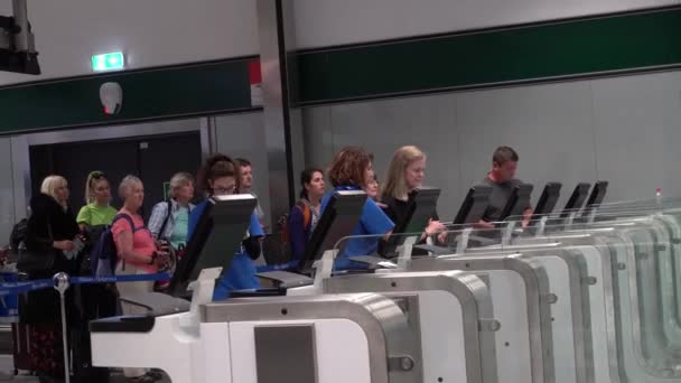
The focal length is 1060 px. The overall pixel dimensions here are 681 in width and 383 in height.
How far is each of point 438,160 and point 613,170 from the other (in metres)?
1.54

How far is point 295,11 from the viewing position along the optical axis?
10.0 m

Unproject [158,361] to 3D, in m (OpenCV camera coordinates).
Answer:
(-0.45, 0.42, 2.62)

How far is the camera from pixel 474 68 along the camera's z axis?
948 centimetres

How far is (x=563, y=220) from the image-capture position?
14.4ft

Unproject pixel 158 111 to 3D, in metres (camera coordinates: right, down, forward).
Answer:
(-1.82, -0.80, 10.62)

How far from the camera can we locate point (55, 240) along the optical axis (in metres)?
7.18

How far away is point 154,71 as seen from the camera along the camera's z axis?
1062 centimetres

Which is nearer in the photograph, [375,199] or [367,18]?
[375,199]

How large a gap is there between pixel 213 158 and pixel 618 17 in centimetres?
573

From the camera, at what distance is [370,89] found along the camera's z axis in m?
9.85

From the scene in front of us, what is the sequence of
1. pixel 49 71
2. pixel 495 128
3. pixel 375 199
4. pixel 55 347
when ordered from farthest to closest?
1. pixel 49 71
2. pixel 495 128
3. pixel 55 347
4. pixel 375 199

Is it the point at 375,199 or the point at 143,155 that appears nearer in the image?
the point at 375,199

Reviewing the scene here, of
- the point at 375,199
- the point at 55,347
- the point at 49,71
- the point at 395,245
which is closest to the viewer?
the point at 395,245

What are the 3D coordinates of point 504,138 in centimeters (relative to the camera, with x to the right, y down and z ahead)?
(145, -47, 935)

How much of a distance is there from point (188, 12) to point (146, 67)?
28.0 inches

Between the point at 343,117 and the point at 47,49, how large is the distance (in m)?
3.35

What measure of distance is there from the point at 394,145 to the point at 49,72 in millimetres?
3869

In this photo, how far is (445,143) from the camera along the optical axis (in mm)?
9562

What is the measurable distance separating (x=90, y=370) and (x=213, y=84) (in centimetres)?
394

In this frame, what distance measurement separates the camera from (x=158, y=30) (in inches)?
416

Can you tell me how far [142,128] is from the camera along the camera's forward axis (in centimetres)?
1070

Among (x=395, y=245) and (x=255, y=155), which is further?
(x=255, y=155)
